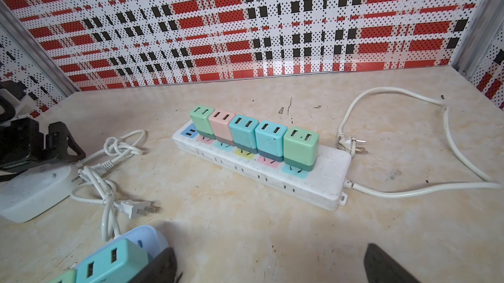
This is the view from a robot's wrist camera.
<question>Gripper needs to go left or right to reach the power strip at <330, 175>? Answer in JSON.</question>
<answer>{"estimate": "right"}</answer>
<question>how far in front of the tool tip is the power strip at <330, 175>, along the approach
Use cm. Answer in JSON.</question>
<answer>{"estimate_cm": 14.3}</answer>
